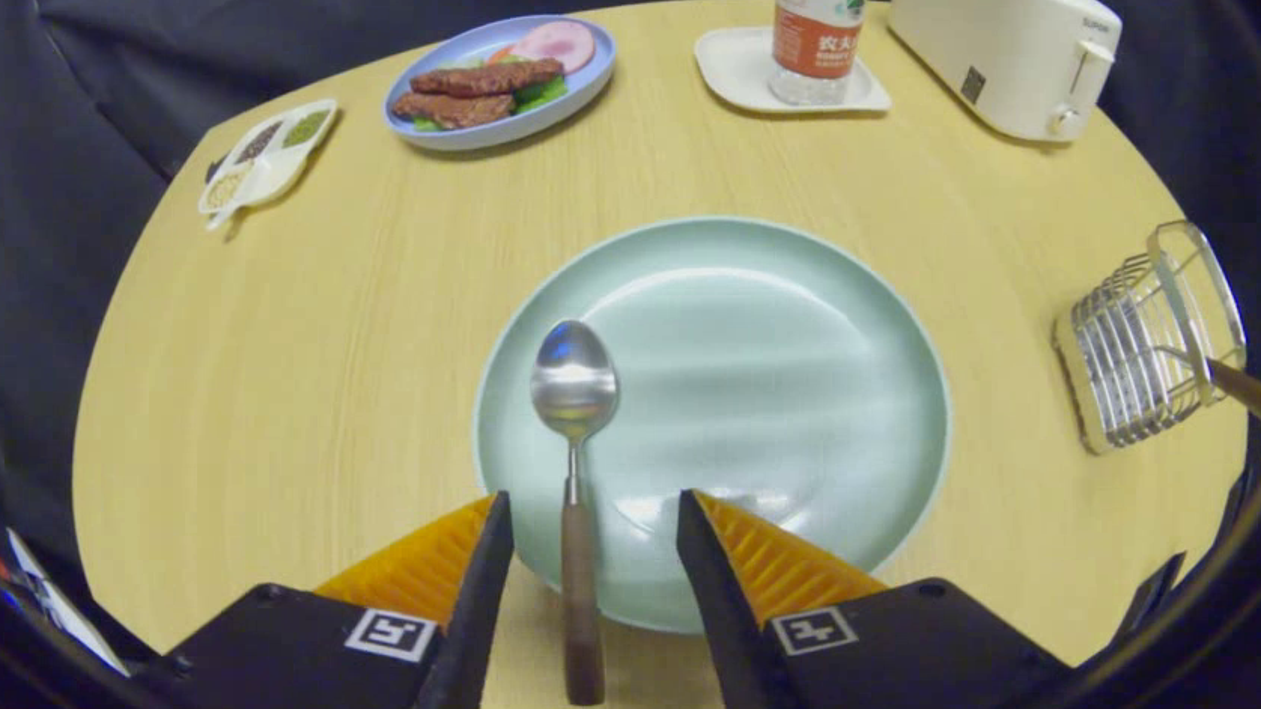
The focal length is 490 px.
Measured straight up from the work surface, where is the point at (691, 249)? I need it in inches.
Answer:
0.7 in.
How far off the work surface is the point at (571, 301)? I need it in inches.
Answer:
0.7 in.
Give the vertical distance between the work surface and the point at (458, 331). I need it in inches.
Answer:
0.0 in.
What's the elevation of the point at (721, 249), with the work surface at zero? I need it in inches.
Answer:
0.7 in.
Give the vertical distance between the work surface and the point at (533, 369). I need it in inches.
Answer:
0.6 in.
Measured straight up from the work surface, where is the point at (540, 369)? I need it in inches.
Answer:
0.6 in.
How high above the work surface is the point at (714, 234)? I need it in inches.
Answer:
1.0 in.
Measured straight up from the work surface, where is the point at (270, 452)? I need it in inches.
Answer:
0.0 in.
